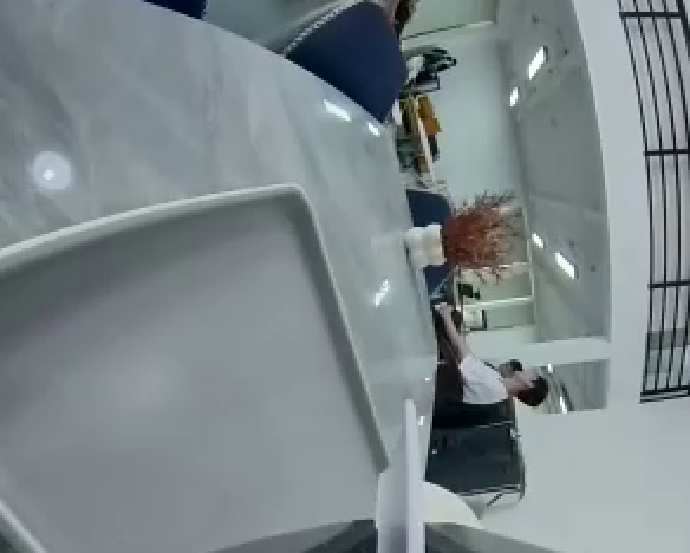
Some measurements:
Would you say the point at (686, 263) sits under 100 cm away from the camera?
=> no
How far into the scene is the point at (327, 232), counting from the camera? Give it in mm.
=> 369
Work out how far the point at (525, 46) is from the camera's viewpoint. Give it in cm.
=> 427.3
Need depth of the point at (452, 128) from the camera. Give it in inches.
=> 227.6
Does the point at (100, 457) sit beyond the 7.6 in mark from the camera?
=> no
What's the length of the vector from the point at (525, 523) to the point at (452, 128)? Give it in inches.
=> 226.3
